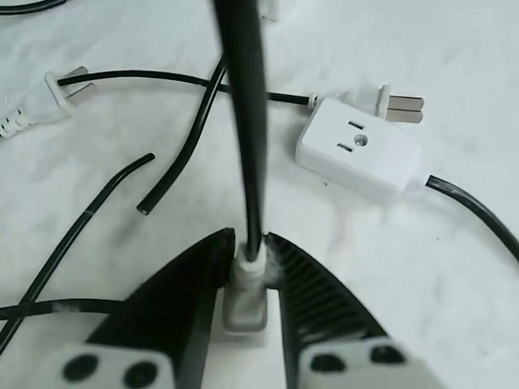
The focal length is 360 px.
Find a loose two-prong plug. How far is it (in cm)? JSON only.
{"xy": [397, 106], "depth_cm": 17.4}
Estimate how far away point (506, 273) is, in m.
0.150
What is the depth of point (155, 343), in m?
0.082
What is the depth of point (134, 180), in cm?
17.0
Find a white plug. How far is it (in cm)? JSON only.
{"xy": [244, 302], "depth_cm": 12.0}
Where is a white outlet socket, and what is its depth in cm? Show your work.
Location: (361, 149)
Opposite edges: (344, 186), (376, 117)
Apparent span = √((376 - 344)² + (186 - 117)²) = 76 px
True span ≈ 3.2 cm
Depth = focal length × true span / apparent span = 360 × 3.2 / 76 = 15.2 cm
